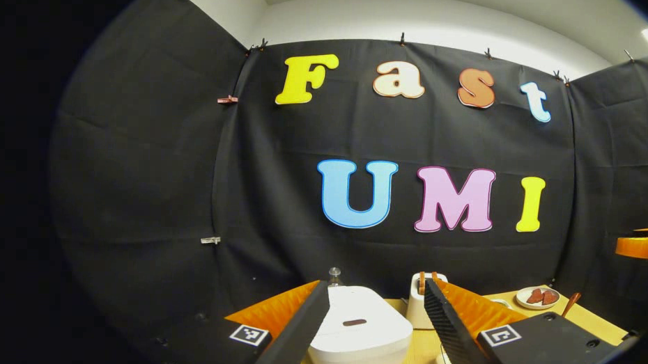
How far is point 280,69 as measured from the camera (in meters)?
1.02

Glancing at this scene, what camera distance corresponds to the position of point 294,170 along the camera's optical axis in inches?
37.28

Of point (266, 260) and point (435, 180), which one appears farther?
point (266, 260)

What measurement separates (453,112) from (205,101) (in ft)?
3.67

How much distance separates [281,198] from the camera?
3.077 ft

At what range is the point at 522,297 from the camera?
0.51 m

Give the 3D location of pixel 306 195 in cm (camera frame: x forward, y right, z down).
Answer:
(93.2, -7.6, 6.2)

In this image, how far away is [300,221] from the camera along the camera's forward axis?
0.92 m

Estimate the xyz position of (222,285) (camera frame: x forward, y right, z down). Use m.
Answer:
(0.934, -0.544, 0.575)

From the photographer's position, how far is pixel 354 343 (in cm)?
32.7

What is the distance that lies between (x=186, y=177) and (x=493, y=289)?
1428 millimetres

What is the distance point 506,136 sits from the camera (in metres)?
0.71

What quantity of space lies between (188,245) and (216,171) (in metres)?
0.41

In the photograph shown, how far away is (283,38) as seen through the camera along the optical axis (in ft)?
3.50

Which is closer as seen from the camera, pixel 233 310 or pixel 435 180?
pixel 435 180

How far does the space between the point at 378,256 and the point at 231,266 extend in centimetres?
70.3

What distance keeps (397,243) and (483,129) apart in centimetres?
68.5

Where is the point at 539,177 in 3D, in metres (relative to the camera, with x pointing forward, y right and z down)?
(0.638, 0.936, -0.023)

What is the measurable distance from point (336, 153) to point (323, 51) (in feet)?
2.07

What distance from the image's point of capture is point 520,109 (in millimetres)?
681
